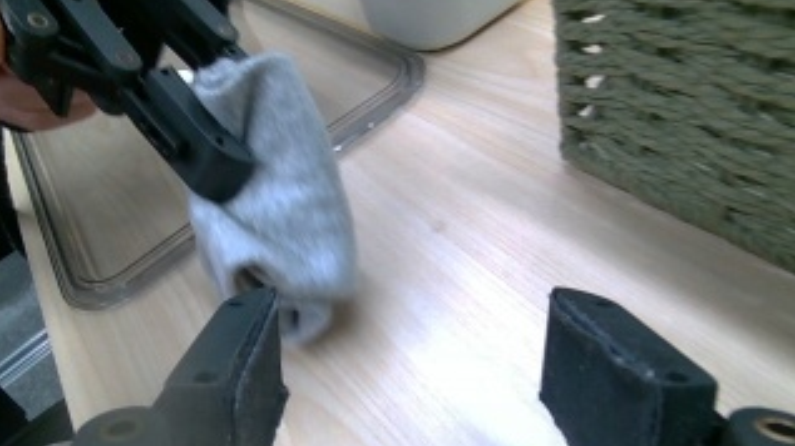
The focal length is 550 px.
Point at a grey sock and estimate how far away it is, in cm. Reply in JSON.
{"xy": [274, 236], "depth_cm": 15.9}
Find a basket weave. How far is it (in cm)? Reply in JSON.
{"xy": [731, 86], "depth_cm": 13.1}
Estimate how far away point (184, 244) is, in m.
0.239
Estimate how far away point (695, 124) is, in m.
0.145
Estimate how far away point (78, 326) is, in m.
0.232
